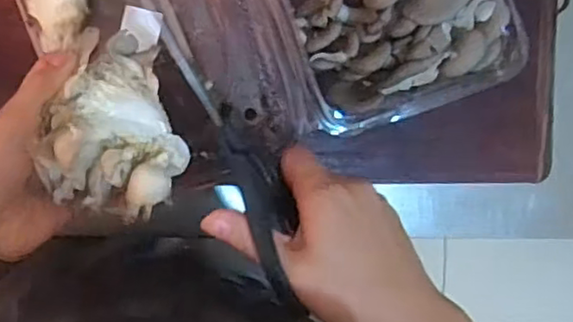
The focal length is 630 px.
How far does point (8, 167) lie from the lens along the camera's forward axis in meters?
0.33

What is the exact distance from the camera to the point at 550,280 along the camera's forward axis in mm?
1833

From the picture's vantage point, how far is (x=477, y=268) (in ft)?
6.47

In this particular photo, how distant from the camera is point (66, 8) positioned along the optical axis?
0.43 m

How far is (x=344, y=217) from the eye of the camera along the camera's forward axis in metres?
0.35

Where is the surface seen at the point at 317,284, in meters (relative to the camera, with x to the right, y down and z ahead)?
(0.016, 0.065, 0.345)

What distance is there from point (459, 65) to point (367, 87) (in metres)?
0.07

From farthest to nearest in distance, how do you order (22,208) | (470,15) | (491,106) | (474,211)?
1. (474,211)
2. (491,106)
3. (470,15)
4. (22,208)

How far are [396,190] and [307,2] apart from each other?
197 mm

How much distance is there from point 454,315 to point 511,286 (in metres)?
1.67

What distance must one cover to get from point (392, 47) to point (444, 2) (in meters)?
0.05

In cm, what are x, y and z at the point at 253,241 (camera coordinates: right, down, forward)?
(-1.8, 4.3, 34.5)

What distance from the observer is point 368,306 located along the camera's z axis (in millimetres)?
345

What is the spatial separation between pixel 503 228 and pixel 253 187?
0.35m

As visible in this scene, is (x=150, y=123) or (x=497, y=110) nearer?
(x=150, y=123)

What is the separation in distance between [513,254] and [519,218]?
1.38m

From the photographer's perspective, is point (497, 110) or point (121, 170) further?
point (497, 110)

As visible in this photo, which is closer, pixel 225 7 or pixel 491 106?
pixel 225 7

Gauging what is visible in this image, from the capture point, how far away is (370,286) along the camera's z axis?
34.6cm

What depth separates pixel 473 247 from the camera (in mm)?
1948

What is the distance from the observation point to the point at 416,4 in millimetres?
444

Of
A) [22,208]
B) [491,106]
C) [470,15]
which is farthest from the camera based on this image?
[491,106]

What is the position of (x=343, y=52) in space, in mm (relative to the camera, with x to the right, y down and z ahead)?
(39, -77, 450)
